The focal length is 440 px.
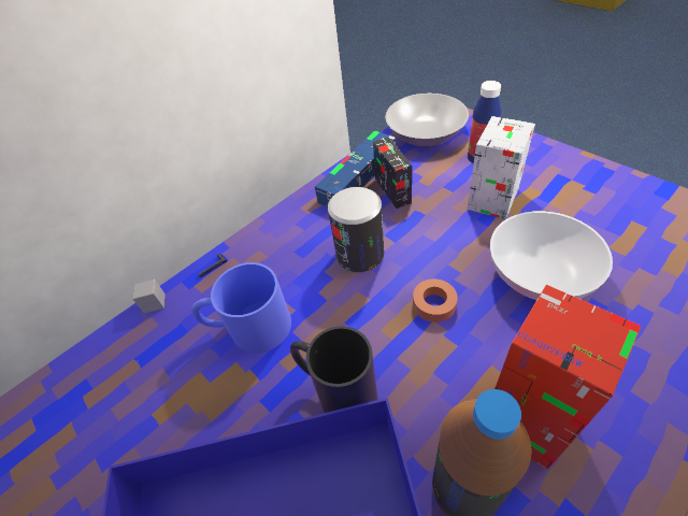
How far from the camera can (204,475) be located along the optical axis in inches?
19.15

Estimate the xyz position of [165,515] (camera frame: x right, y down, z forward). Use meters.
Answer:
(-0.191, 0.275, 0.464)

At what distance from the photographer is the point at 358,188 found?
0.612 metres

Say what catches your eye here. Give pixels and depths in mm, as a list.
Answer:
- can [357, 228]: 579 mm
- box [564, 369]: 328 mm
- block [148, 296]: 623 mm

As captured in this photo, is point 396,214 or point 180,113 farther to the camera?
point 180,113

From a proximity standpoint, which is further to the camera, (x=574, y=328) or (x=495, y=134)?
(x=495, y=134)

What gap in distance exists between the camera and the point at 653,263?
609 mm

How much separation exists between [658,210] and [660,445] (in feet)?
1.236

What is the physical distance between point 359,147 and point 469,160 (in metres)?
0.202

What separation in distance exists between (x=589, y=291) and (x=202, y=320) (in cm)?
49.3

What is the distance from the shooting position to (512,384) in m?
0.388

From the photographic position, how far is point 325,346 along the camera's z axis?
0.483 m

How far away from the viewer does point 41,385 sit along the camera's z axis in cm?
58.7

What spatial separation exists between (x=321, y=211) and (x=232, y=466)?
1.374 feet

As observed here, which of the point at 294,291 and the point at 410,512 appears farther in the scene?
the point at 294,291

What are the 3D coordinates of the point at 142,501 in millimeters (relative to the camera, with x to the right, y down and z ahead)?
(-220, 266, 476)

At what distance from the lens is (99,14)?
709 mm

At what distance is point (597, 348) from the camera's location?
1.103ft
